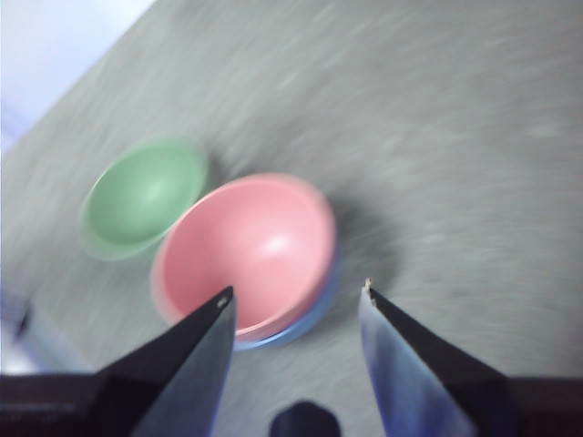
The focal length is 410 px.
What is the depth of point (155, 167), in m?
0.527
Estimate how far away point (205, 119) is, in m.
0.577
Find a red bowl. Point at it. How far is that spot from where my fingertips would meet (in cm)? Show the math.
Where the fingertips would meet: pixel (298, 296), depth ≈ 13.4 cm
Red bowl: pixel (245, 255), depth ≈ 39.6 cm
Forward = object depth - fingertip depth = 39.6 - 13.4 = 26.2 cm
Right of the fingertips ≈ -5.1 cm
Down from the fingertips ≈ 1.1 cm
Total distance = √(forward² + right² + down²) = √(26.2² + (-5.1)² + 1.1²) = 26.7 cm
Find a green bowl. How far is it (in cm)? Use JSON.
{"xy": [145, 196], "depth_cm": 53.0}
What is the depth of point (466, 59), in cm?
46.8
